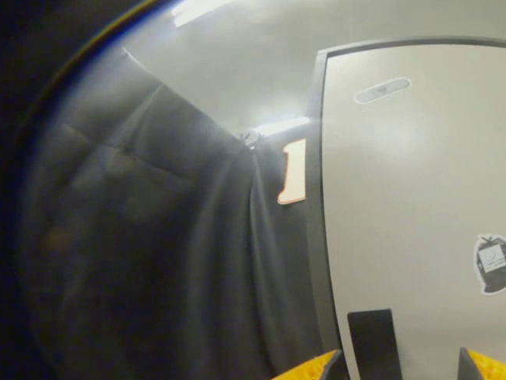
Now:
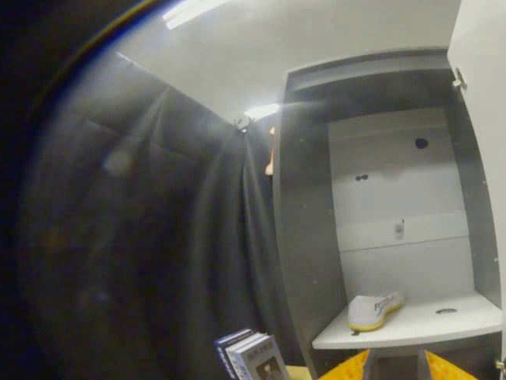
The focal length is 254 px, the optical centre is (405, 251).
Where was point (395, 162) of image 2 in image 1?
hidden
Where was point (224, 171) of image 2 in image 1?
[226, 196]
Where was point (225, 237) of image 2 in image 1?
[228, 276]
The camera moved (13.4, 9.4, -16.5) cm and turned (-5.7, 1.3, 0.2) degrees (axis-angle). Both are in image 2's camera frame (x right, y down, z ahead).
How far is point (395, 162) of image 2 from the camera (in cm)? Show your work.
Same point in image 1: hidden, so can't triangulate
Depth ≈ 64.5 cm
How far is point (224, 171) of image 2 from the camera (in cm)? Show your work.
Same point in image 1: (226, 196)
Lens distortion: too large to triangulate
Depth ≈ 84.2 cm
